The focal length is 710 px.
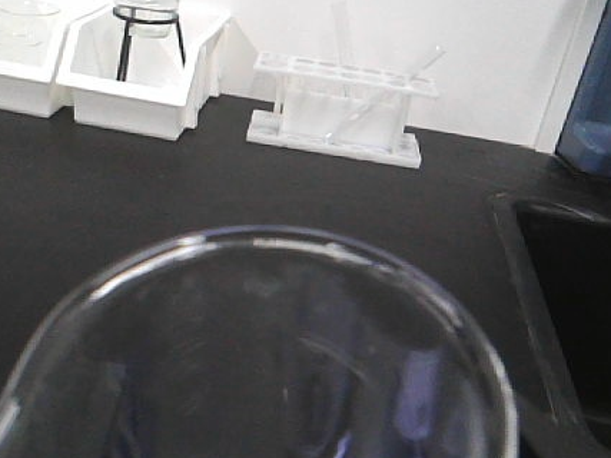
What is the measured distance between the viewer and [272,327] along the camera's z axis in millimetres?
122

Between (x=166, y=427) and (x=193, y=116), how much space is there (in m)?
0.800

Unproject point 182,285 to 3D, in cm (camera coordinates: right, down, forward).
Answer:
(-2.1, 0.9, 11.8)

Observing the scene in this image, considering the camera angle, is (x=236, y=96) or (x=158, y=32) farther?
(x=236, y=96)

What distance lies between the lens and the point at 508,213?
31.87 inches

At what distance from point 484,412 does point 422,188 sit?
2.464 ft

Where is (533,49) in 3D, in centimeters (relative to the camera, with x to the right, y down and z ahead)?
(29.8, -23.7, 96.3)

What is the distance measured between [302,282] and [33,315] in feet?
1.480

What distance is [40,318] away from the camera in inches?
20.46

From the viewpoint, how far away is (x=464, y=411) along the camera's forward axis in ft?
0.337

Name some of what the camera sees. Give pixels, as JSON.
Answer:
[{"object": "beaker", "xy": [236, 405]}, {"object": "wire stand", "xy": [146, 22]}]

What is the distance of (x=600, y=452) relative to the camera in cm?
9.6

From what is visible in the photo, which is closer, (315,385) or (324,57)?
(315,385)

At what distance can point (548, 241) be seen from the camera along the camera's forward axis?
2.788ft

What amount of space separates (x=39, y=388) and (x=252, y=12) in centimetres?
94.2

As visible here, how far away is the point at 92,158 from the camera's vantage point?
77.2 centimetres

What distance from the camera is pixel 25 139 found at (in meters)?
0.788
